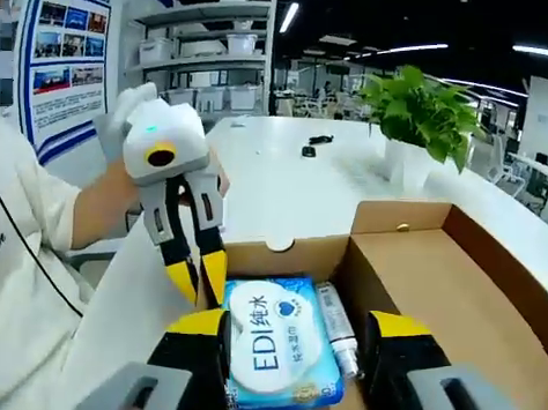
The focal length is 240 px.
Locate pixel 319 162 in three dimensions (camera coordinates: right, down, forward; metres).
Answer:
(0.143, -0.134, 0.748)

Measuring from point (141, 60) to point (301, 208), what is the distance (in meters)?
2.48

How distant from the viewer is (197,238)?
207 millimetres

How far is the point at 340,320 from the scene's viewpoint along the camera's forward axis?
8.63 inches

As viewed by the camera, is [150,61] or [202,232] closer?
[202,232]

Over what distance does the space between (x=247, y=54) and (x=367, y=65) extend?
12.727ft

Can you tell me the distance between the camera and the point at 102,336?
0.20 meters

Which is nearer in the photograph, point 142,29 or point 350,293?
point 350,293

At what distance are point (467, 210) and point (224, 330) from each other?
2.240ft

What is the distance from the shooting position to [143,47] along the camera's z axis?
5.993 ft

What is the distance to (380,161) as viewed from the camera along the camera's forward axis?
80.5cm

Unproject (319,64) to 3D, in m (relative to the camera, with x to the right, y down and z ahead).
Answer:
(0.983, -3.184, 4.771)

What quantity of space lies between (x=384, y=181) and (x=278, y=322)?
557 mm

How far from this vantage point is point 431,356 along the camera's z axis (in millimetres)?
58

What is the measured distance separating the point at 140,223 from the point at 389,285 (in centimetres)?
42.5

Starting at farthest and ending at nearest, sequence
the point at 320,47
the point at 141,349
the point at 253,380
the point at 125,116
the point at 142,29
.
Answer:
the point at 320,47, the point at 142,29, the point at 141,349, the point at 125,116, the point at 253,380

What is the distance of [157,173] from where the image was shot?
0.19 m

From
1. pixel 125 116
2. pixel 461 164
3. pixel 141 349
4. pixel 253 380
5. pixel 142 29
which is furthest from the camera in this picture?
pixel 142 29

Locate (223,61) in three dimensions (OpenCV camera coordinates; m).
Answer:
(-0.518, -1.413, 2.080)

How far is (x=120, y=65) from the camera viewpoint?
172.3 cm

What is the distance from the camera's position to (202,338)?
78 millimetres

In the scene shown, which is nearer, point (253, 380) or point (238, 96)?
point (253, 380)

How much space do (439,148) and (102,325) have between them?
2.353 ft
